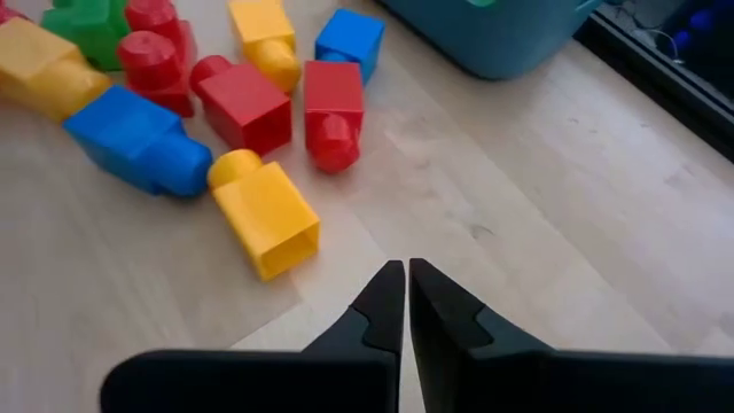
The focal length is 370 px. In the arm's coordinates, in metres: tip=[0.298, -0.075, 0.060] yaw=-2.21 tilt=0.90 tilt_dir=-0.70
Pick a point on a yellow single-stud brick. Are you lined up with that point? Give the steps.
Yellow single-stud brick: pixel (264, 26)
Going straight down, the gripper lands at: (380, 329)
Error right in the picture ≈ -0.071 m
Error up in the picture ≈ 0.161 m
Picture right, in the arm's axes = (cos(yaw), sin(yaw)) = (cos(-2.21), sin(-2.21)) = (-0.597, -0.803)
Picture up, in the arm's axes = (-sin(yaw), cos(yaw)) = (0.803, -0.597)
Move = error right × picture right + error up × picture up = -0.071 × (-0.597, -0.803) + 0.161 × (0.803, -0.597) = (0.172, -0.039) m
Goal = tip + move = (0.298, -0.075) + (0.172, -0.039) = (0.470, -0.114) m
Distance to move = √(0.172² + (-0.039)²) = 0.176 m
Lined up (within 0.02 m)? 0.176 ≥ 0.02, so no
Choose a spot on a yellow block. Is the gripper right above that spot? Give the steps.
Yellow block: pixel (49, 80)
Going straight down, the gripper lands at: (380, 329)
Error right in the picture ≈ -0.166 m
Error up in the picture ≈ 0.106 m
Picture right, in the arm's axes = (cos(yaw), sin(yaw)) = (cos(-2.21), sin(-2.21)) = (-0.597, -0.803)
Picture up, in the arm's axes = (-sin(yaw), cos(yaw)) = (0.803, -0.597)
Move = error right × picture right + error up × picture up = -0.166 × (-0.597, -0.803) + 0.106 × (0.803, -0.597) = (0.184, 0.070) m
Goal = tip + move = (0.298, -0.075) + (0.184, 0.070) = (0.482, -0.005) m
Distance to move = √(0.184² + 0.070²) = 0.197 m
Lined up (within 0.02 m)? 0.197 ≥ 0.02, so no
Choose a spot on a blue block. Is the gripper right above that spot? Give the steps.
Blue block: pixel (129, 132)
Going straight down, the gripper lands at: (380, 329)
Error right in the picture ≈ -0.118 m
Error up in the picture ≈ 0.075 m
Picture right, in the arm's axes = (cos(yaw), sin(yaw)) = (cos(-2.21), sin(-2.21)) = (-0.597, -0.803)
Picture up, in the arm's axes = (-sin(yaw), cos(yaw)) = (0.803, -0.597)
Move = error right × picture right + error up × picture up = -0.118 × (-0.597, -0.803) + 0.075 × (0.803, -0.597) = (0.131, 0.050) m
Goal = tip + move = (0.298, -0.075) + (0.131, 0.050) = (0.429, -0.025) m
Distance to move = √(0.131² + 0.050²) = 0.140 m
Lined up (within 0.02 m)? 0.140 ≥ 0.02, so no
